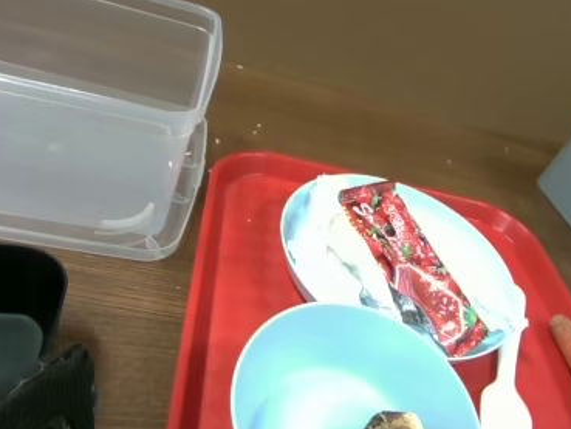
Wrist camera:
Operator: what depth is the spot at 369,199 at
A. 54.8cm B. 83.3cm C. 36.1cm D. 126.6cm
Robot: C
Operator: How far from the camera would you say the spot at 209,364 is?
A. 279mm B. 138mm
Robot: A
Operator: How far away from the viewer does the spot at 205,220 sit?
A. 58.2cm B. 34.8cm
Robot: B
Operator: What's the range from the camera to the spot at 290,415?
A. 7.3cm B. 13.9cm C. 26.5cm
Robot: C
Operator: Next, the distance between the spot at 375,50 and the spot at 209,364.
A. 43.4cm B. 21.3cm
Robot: A
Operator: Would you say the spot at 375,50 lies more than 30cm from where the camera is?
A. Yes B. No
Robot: A
